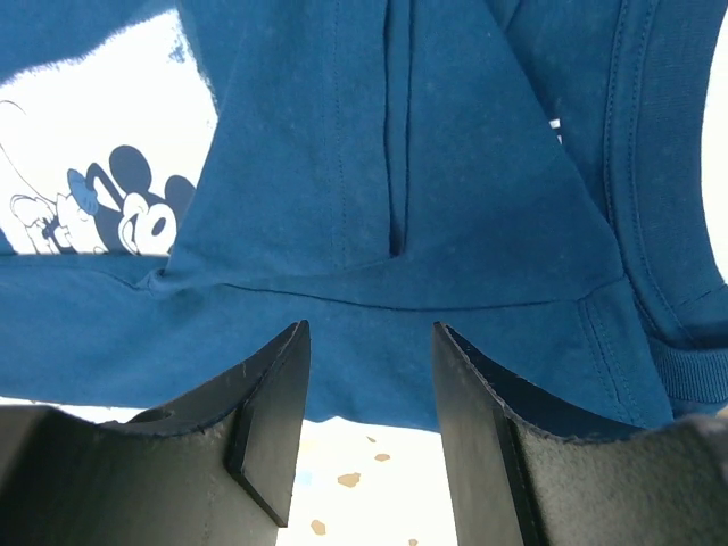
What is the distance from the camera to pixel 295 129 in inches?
6.97

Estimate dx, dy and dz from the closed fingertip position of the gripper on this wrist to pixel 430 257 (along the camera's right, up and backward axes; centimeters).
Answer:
(2.4, 2.7, -2.5)

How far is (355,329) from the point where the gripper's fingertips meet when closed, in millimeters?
51

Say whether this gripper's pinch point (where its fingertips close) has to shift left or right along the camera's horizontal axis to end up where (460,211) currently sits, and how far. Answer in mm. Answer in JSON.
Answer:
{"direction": "right", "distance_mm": 33}

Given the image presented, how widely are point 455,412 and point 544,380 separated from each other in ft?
0.283

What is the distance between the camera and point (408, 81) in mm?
154

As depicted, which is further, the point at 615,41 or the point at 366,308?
the point at 366,308

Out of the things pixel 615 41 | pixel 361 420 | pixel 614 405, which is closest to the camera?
pixel 615 41

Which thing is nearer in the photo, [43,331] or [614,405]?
[614,405]

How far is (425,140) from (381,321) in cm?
7.6

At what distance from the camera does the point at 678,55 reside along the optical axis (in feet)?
0.416

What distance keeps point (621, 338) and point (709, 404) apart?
0.039 metres

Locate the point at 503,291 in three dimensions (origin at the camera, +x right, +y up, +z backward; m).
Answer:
(0.049, -0.004, -0.170)

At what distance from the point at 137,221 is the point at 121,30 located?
0.087 meters

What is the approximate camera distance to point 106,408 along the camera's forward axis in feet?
1.009

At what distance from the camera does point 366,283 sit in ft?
0.617

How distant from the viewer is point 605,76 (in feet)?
0.439

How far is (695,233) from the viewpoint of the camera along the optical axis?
144 mm

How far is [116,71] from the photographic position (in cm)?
19.6

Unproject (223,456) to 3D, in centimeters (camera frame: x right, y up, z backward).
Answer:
(-2.2, -2.6, -6.6)

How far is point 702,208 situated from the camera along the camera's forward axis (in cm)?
14.1

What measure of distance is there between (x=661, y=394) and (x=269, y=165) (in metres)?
0.177

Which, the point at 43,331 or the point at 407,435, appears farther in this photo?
the point at 43,331

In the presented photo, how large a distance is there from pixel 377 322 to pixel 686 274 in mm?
115

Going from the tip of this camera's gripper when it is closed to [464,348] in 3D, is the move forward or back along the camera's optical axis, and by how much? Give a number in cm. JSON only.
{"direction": "back", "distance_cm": 3.2}

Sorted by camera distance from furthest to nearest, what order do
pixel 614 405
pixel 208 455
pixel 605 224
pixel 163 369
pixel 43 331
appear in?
pixel 43 331, pixel 163 369, pixel 614 405, pixel 605 224, pixel 208 455

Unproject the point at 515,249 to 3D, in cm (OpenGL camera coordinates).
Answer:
(5.2, 1.1, -16.3)
